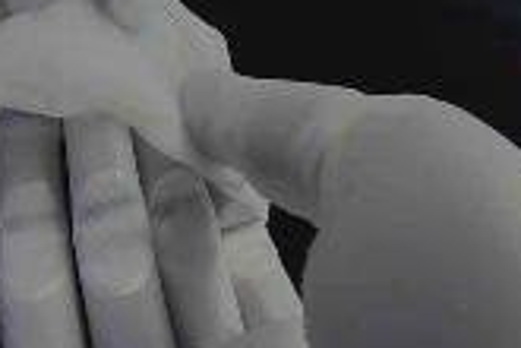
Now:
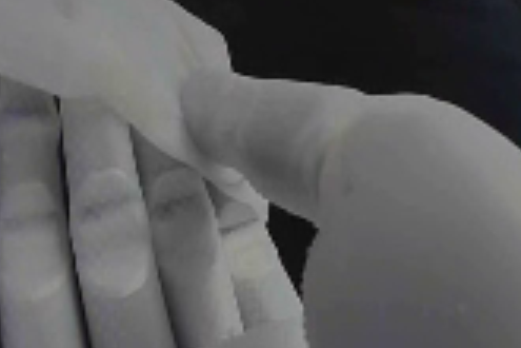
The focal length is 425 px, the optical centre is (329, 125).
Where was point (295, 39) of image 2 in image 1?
[354, 67]
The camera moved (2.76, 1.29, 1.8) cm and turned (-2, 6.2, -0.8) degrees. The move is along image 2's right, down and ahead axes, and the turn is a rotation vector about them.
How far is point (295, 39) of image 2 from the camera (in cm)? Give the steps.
Match in image 1: (354, 67)
Lens distortion: too large to triangulate
Depth by eye ≈ 82.5 cm
